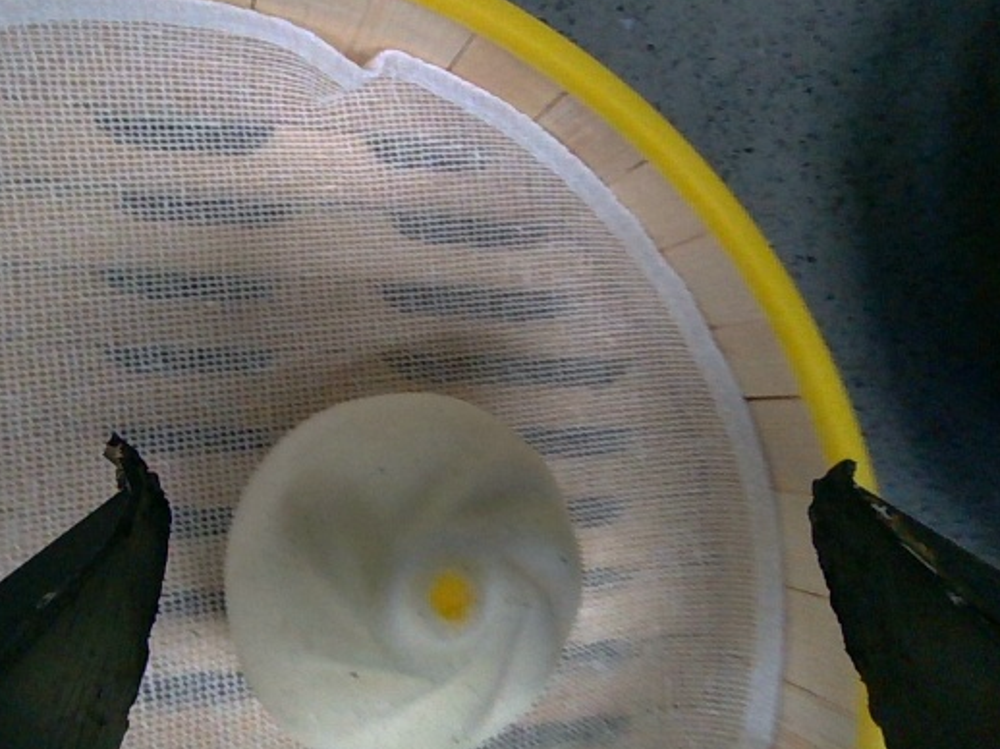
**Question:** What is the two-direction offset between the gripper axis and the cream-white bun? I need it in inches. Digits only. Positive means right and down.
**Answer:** (-0.4, 0.2)

